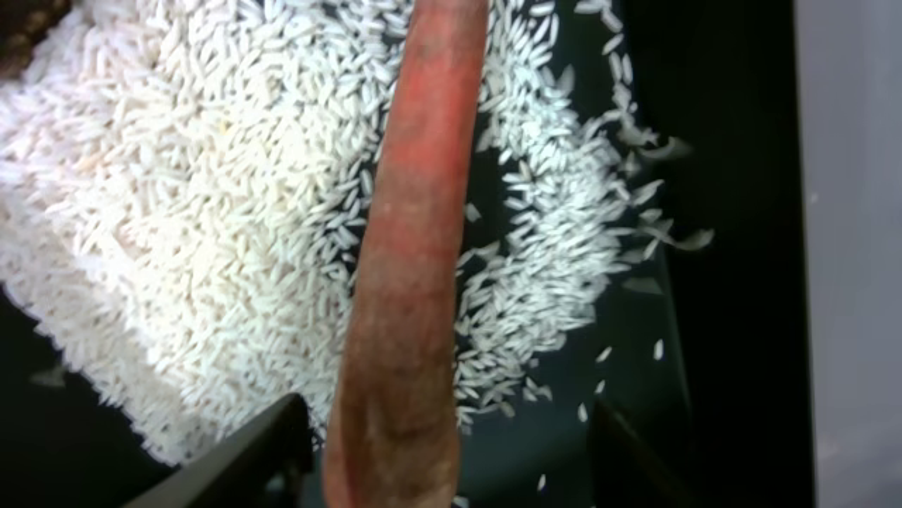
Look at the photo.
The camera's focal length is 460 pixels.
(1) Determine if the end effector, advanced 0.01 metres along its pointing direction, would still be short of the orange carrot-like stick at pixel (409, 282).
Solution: Yes.
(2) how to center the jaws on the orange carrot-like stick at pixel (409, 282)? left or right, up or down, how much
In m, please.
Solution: Left 0.009 metres, then up 0.020 metres.
